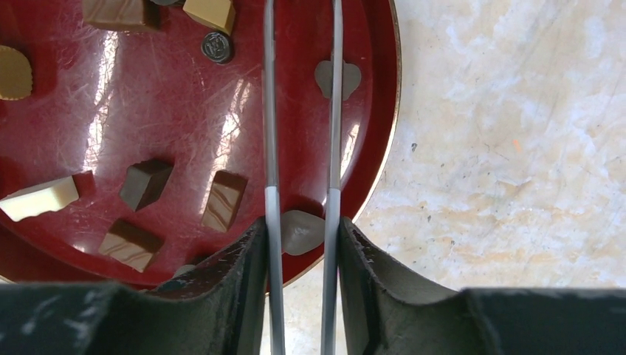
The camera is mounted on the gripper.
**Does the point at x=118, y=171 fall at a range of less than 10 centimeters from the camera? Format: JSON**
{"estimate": false}

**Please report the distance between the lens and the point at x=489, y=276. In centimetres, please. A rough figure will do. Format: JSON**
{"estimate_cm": 26}

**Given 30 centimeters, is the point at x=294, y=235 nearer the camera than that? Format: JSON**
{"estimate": true}

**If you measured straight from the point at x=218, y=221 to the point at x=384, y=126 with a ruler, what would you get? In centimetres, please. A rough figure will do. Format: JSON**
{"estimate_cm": 12}

